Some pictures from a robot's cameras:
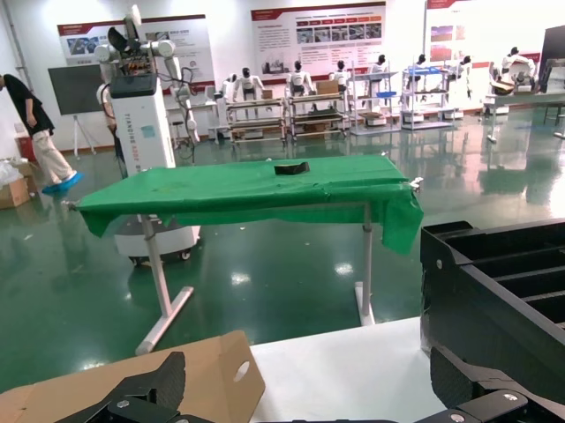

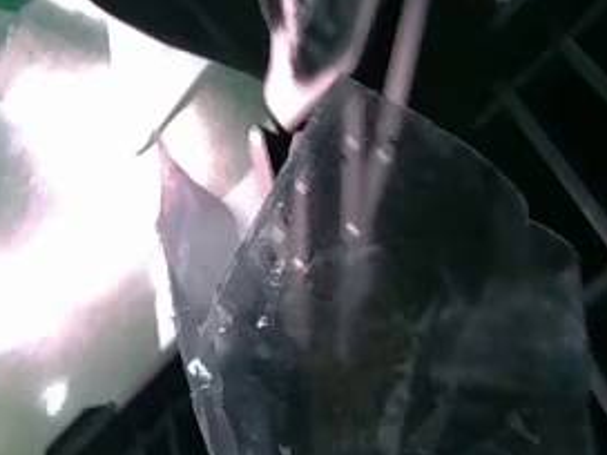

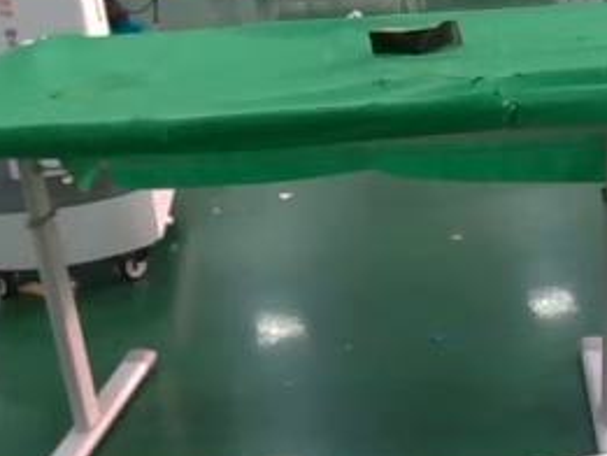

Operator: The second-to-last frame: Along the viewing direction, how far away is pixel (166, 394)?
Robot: 2.0 feet
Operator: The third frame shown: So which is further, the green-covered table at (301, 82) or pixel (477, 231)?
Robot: pixel (477, 231)
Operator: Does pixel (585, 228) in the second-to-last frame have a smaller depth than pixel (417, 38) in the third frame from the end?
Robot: yes
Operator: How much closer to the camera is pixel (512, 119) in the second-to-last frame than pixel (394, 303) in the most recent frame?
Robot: 5.7 feet
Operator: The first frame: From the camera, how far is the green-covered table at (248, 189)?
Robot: 4.1 feet
